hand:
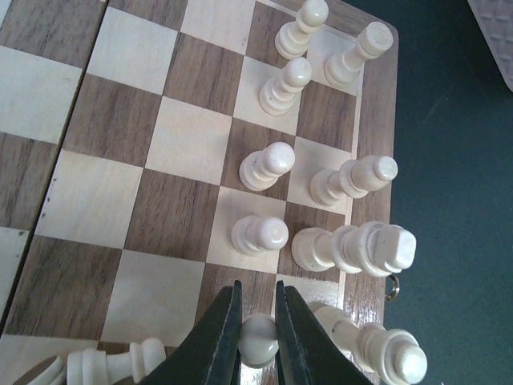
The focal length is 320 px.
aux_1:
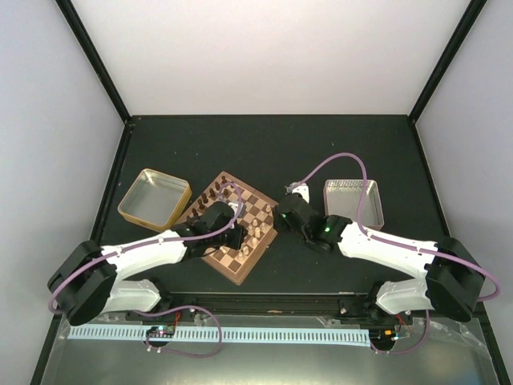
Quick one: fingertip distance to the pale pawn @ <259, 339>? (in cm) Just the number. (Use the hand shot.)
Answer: 1.1
